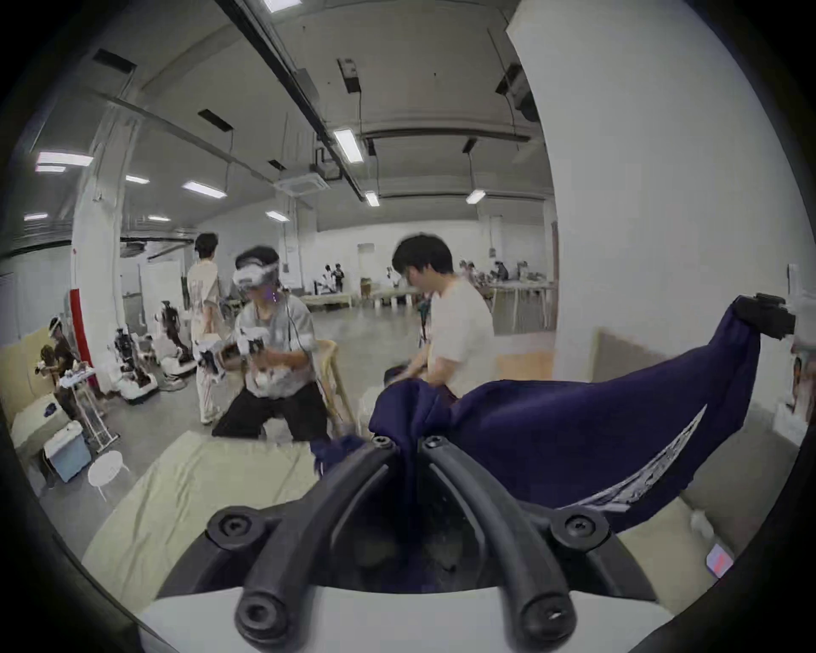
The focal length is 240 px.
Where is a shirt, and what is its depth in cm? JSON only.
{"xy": [460, 316], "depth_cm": 90.0}
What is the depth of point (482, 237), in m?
8.10
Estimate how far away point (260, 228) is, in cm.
751.0
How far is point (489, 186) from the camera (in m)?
7.69
